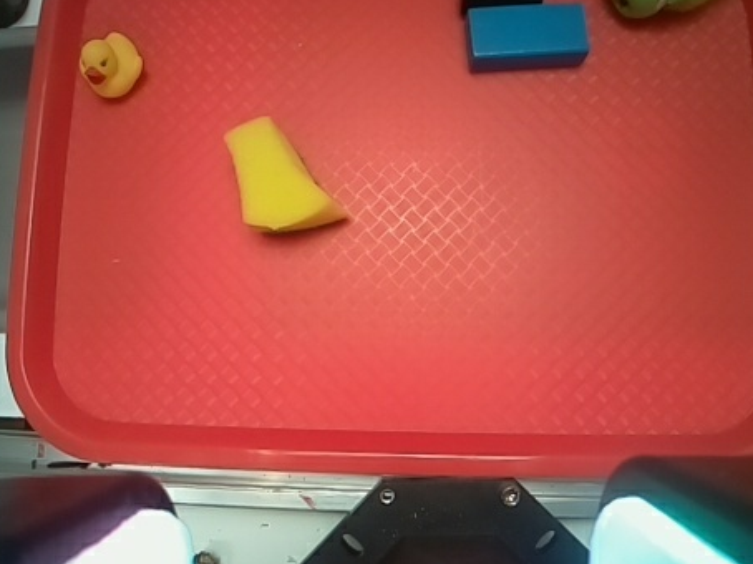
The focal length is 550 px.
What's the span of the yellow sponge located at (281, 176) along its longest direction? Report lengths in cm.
6.2 centimetres.
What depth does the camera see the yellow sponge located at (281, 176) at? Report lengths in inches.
10.3 inches.
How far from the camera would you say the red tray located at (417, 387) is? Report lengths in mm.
279 millimetres.
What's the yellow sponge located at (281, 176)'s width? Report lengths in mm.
38 millimetres.
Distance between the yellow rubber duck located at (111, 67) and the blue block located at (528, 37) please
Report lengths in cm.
22.0 centimetres.
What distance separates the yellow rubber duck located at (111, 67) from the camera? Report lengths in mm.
282 millimetres.
